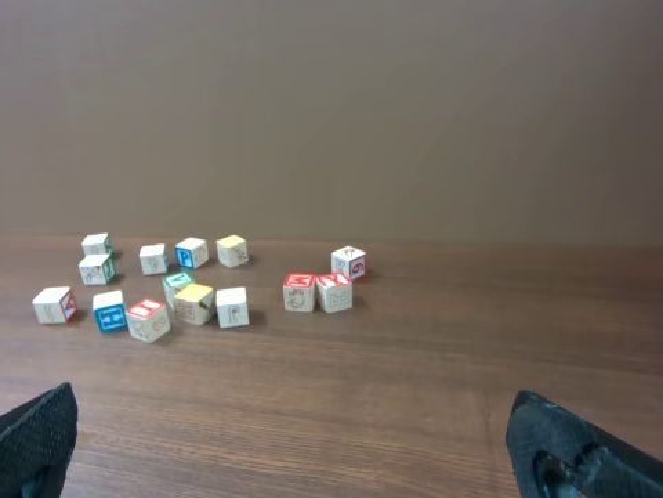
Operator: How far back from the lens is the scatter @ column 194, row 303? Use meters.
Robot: About 0.447 meters
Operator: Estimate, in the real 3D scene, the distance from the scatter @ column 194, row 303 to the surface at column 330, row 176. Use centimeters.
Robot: About 26.3 centimeters
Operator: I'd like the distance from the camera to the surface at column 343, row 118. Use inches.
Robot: About 22.6 inches
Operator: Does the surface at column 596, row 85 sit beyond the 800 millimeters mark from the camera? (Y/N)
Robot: N
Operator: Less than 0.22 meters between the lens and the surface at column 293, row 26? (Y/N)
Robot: N
